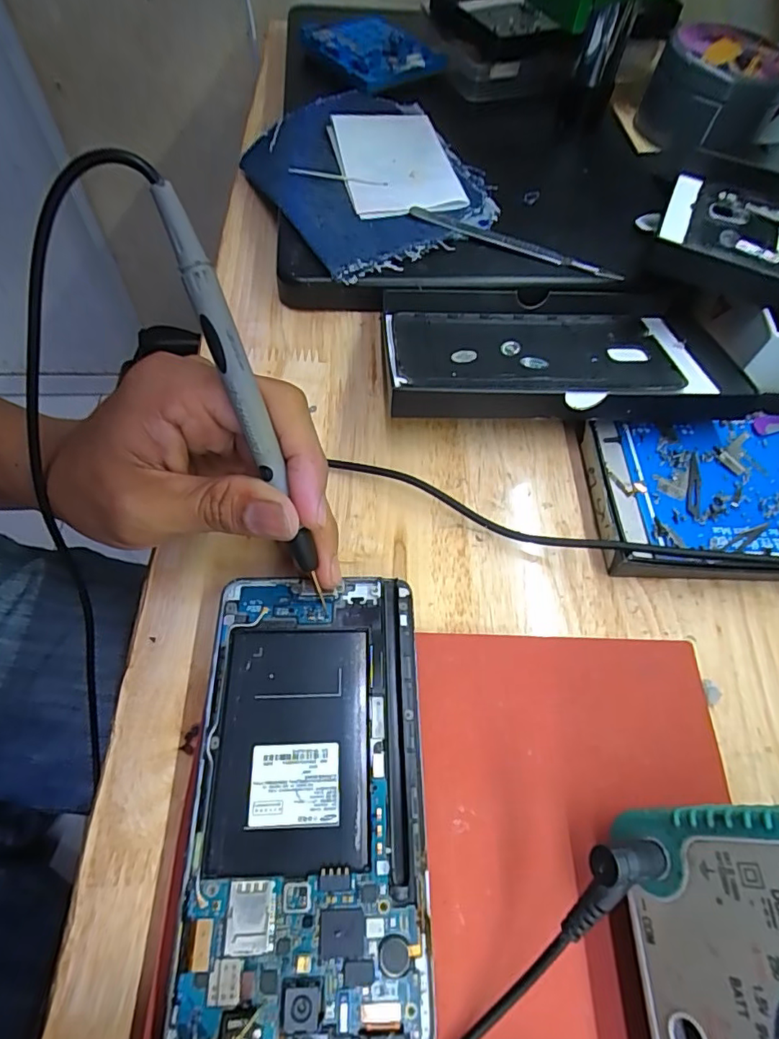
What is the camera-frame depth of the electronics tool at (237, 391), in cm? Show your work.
Edge pixels: (161, 179), (323, 601)
Physical size across the view ≈ 15.3 cm
Apparent size = sqrt((323 - 161)^2 + (601 - 179)^2) = 452 px
Focal length ≈ 530 px
Depth = focal length * physical size / apparent size = 530 * 15.3 / 452 = 17.9 cm
